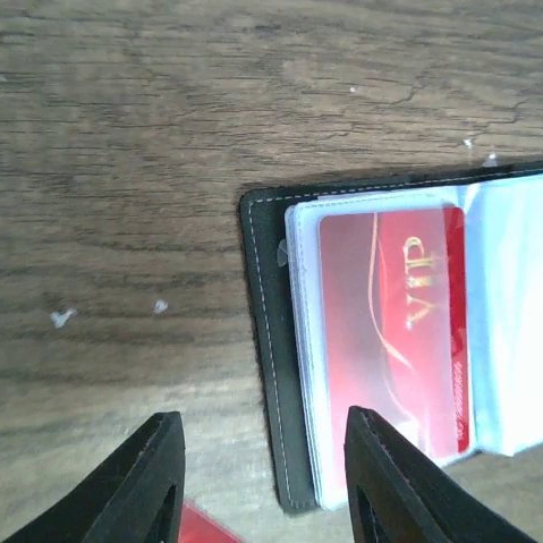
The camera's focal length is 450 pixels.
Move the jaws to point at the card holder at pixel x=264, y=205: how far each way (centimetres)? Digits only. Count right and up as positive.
0.0, 3.4
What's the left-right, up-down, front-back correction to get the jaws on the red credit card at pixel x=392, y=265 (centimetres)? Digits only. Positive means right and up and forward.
4.0, 1.6, 5.5
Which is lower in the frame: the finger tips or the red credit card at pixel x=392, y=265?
the finger tips
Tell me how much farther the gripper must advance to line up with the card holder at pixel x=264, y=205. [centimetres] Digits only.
5.9
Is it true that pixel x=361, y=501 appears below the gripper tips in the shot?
yes
